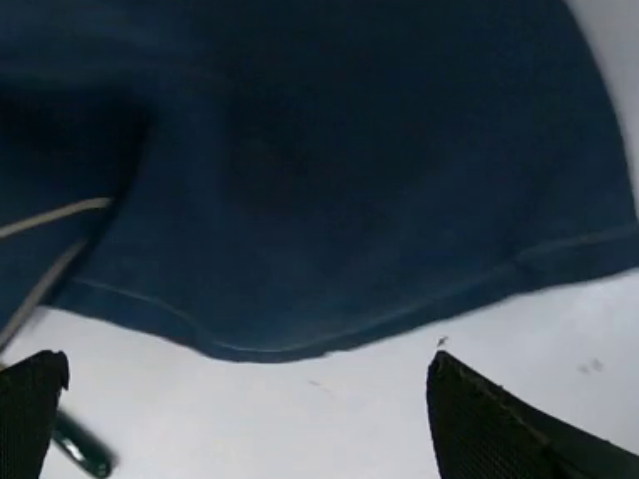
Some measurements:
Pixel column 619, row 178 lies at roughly 0.255 m from the camera.
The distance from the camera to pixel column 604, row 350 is 0.281 m.
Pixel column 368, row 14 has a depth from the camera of 0.249 m.
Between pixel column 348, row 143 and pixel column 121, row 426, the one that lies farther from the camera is pixel column 121, row 426.
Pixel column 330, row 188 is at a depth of 0.276 m.
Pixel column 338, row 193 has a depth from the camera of 0.276 m.
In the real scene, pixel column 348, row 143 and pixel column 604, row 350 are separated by 0.137 m, point to point.
